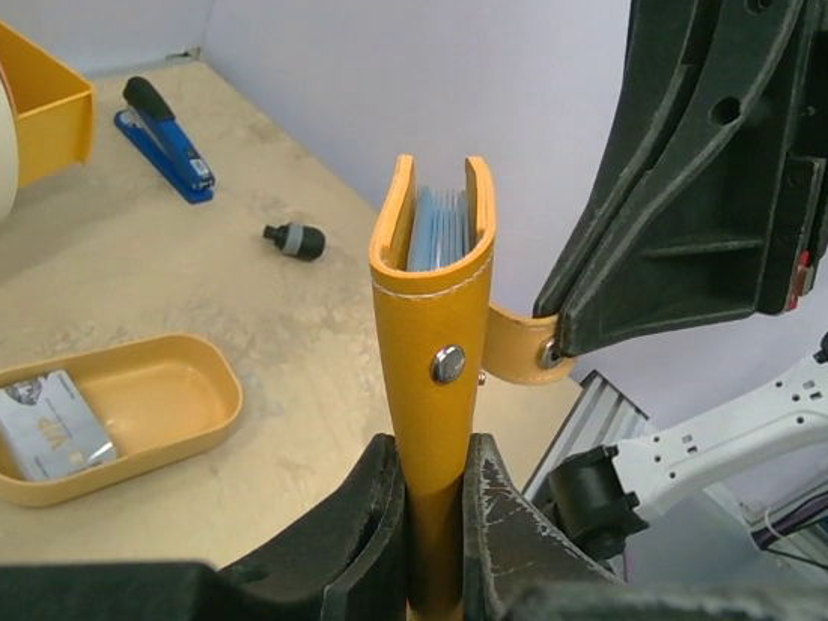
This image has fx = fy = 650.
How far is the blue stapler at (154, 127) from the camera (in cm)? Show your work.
Physical size ~ 14.5 cm
Opposite edges: (123, 95), (211, 188)
Size in the image = sqrt((211 - 123)**2 + (188 - 95)**2) = 128 px
Depth = focal length * physical size / size in the image = 650 * 14.5 / 128 = 73.6 cm
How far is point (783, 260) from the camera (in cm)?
20.2
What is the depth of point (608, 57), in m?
0.691
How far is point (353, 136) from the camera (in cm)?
88.0
